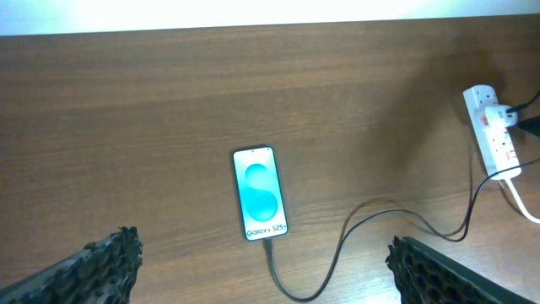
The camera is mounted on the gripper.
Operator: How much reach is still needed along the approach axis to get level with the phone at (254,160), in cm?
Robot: 36.9 centimeters
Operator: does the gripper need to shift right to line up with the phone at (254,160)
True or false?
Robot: false
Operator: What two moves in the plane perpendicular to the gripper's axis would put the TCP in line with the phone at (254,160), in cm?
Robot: 2.9 centimeters to the left, then 16.0 centimeters down
